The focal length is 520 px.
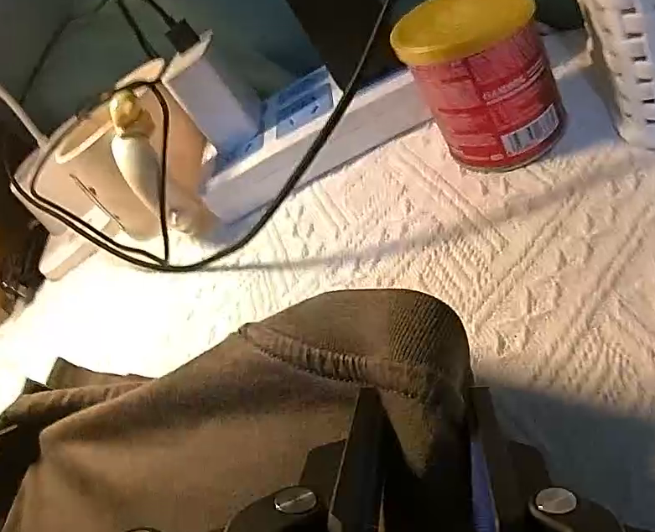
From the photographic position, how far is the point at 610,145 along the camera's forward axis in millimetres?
172

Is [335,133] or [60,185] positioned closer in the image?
[335,133]

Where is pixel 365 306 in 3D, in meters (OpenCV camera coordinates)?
(0.010, 0.011, 0.138)

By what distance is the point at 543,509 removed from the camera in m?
0.071

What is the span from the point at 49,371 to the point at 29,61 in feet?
0.767

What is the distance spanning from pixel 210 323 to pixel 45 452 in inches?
4.24

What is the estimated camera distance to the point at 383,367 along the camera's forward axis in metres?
0.119

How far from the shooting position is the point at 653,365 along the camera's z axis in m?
0.117

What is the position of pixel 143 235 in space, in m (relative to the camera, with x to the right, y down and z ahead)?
(-0.120, -0.019, 0.321)

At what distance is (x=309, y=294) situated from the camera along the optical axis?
0.698ft

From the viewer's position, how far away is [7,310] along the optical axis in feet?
1.281

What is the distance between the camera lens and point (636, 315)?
0.129 metres

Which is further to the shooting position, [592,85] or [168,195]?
[168,195]

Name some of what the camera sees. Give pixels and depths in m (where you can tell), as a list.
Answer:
- red can [487, 79]: 0.167 m
- power strip [320, 108]

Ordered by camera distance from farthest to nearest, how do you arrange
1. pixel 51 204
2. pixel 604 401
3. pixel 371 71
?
1. pixel 51 204
2. pixel 371 71
3. pixel 604 401

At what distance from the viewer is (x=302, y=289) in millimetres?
217

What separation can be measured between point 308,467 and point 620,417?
8.3cm

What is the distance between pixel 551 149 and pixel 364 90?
0.098 m
